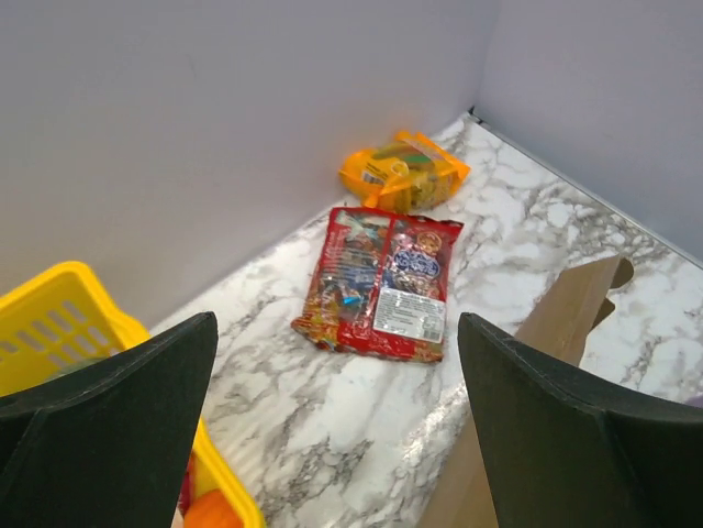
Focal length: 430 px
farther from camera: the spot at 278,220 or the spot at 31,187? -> the spot at 278,220
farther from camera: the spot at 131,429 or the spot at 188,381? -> the spot at 188,381
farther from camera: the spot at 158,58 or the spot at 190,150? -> the spot at 190,150
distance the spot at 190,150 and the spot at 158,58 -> 108 millimetres
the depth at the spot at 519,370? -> 95 millimetres
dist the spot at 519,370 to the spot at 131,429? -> 86 millimetres
